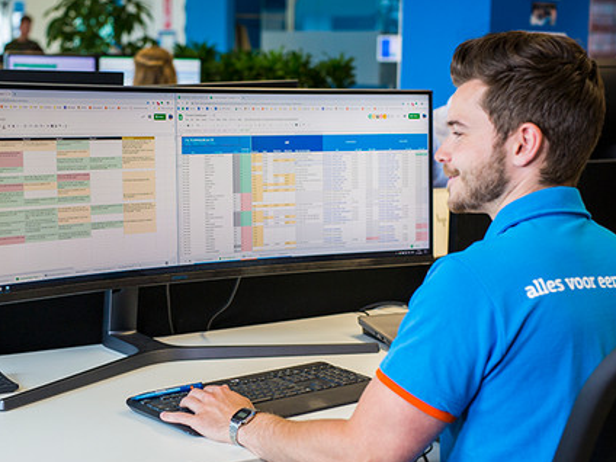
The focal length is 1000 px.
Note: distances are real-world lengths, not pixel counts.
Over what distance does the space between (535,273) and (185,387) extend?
0.63 m

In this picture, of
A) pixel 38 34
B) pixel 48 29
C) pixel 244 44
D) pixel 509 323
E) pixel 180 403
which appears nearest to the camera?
pixel 509 323

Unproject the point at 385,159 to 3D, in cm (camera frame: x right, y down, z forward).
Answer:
(15, -14, 196)

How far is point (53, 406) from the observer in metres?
1.55

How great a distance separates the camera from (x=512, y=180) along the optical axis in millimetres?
1355

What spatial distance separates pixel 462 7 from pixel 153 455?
14.5 ft

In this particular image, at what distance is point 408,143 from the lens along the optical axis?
1.98 meters

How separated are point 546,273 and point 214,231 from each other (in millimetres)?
759

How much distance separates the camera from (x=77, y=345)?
189cm

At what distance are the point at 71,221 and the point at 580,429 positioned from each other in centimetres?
93

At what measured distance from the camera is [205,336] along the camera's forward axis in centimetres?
198

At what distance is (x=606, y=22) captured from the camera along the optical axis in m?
8.65

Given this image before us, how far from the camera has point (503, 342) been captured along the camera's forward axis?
1.20 metres

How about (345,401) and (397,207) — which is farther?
(397,207)

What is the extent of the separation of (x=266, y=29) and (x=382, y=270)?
8.09 m

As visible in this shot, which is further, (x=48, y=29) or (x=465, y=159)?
(x=48, y=29)

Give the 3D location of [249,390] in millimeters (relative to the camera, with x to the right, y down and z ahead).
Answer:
(-95, 256, 1615)

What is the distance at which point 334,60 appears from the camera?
690 cm

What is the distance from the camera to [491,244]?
1274 mm

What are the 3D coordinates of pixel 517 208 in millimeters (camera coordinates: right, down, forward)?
(274, -29, 1326)

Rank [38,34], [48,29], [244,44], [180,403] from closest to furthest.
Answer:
[180,403] < [48,29] < [244,44] < [38,34]

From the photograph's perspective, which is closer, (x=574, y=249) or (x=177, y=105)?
(x=574, y=249)

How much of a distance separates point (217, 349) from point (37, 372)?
0.33m
